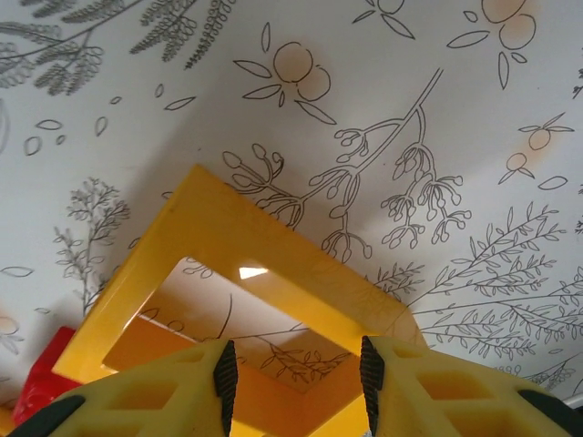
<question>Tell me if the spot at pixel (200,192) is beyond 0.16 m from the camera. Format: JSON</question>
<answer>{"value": false}</answer>
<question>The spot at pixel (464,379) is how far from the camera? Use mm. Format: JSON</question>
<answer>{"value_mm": 69}</answer>
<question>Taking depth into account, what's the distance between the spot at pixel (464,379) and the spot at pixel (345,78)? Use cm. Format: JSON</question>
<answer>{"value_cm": 7.9}</answer>
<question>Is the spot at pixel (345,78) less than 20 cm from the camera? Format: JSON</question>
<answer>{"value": true}</answer>
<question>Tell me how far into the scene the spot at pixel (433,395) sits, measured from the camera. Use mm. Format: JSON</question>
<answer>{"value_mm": 71}</answer>
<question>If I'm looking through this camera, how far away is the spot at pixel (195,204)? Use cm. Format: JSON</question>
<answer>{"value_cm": 8.9}</answer>
